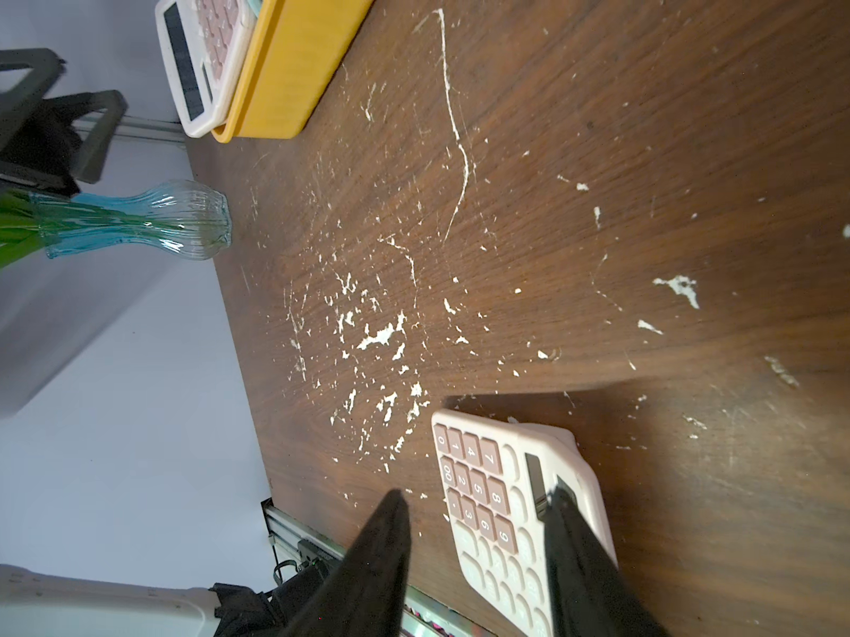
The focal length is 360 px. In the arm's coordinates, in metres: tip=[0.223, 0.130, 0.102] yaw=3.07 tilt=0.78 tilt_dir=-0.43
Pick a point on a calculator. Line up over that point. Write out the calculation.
Calculator: at (503, 463)
Spot straight below the gripper: (619, 394)
Error right in the image ≈ -0.049 m
Error up in the image ≈ -0.045 m
Image right, in the arm's axes = (cos(yaw), sin(yaw)) = (cos(3.07), sin(3.07)) = (-0.997, 0.072)
Image up, in the arm's axes = (-sin(yaw), cos(yaw)) = (-0.072, -0.997)
Move = error right × image right + error up × image up = -0.049 × (-0.997, 0.072) + (-0.045) × (-0.072, -0.997) = (0.052, 0.041) m
New position = tip + move = (0.223, 0.130) + (0.052, 0.041) = (0.275, 0.171) m
Length of the move = √(0.052² + 0.041²) = 0.066 m
Lined up already (within 0.02 m)? 0.066 ≥ 0.02, so no
